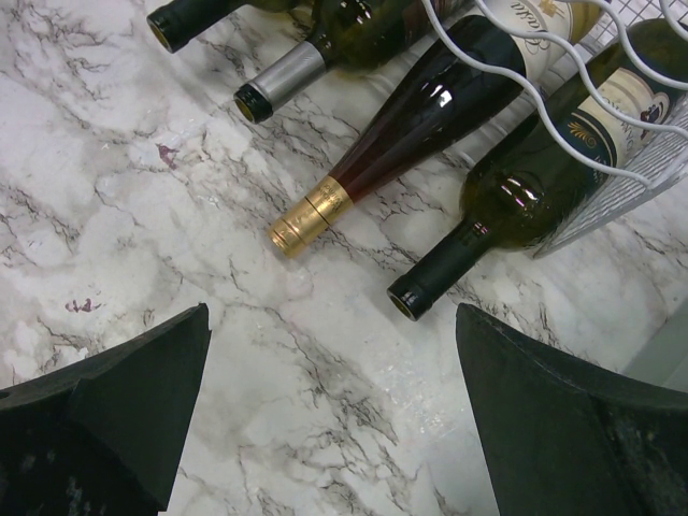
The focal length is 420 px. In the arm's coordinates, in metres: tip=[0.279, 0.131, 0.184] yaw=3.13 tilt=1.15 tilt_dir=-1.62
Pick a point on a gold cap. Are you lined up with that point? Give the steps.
Gold cap: at (295, 230)
Spot straight below the gripper: (325, 350)
Gap right in the picture ≈ -0.022 m
Gap up in the picture ≈ 0.081 m
Picture right, in the arm's axes = (cos(yaw), sin(yaw)) = (cos(3.13), sin(3.13)) = (-1.000, 0.012)
Picture up, in the arm's axes = (-sin(yaw), cos(yaw)) = (-0.012, -1.000)
Move = gap right · picture right + gap up · picture up = -0.022 · (-1.000, 0.012) + 0.081 · (-0.012, -1.000) = (0.021, -0.081) m
New position = tip + move = (0.279, 0.131) + (0.021, -0.081) = (0.300, 0.050) m
Length of the move = √(0.021² + (-0.081)²) = 0.084 m
Lined up (within 0.02 m)? 0.084 ≥ 0.02, so no
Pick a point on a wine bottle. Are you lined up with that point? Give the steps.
Wine bottle: at (527, 187)
Spot straight below the gripper: (325, 350)
Gap right in the picture ≈ 0.133 m
Gap up in the picture ≈ 0.100 m
Picture right, in the arm's axes = (cos(yaw), sin(yaw)) = (cos(3.13), sin(3.13)) = (-1.000, 0.012)
Picture up, in the arm's axes = (-sin(yaw), cos(yaw)) = (-0.012, -1.000)
Move = gap right · picture right + gap up · picture up = 0.133 · (-1.000, 0.012) + 0.100 · (-0.012, -1.000) = (-0.134, -0.098) m
New position = tip + move = (0.279, 0.131) + (-0.134, -0.098) = (0.145, 0.033) m
Length of the move = √((-0.134)² + (-0.098)²) = 0.166 m
Lined up (within 0.02 m)? 0.166 ≥ 0.02, so no
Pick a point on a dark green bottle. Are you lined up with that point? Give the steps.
Dark green bottle: at (180, 20)
Spot straight below the gripper: (325, 350)
Gap right in the picture ≈ -0.110 m
Gap up in the picture ≈ 0.238 m
Picture right, in the arm's axes = (cos(yaw), sin(yaw)) = (cos(3.13), sin(3.13)) = (-1.000, 0.012)
Picture up, in the arm's axes = (-sin(yaw), cos(yaw)) = (-0.012, -1.000)
Move = gap right · picture right + gap up · picture up = -0.110 · (-1.000, 0.012) + 0.238 · (-0.012, -1.000) = (0.107, -0.239) m
New position = tip + move = (0.279, 0.131) + (0.107, -0.239) = (0.386, -0.108) m
Length of the move = √(0.107² + (-0.239)²) = 0.262 m
Lined up (within 0.02 m)? 0.262 ≥ 0.02, so no
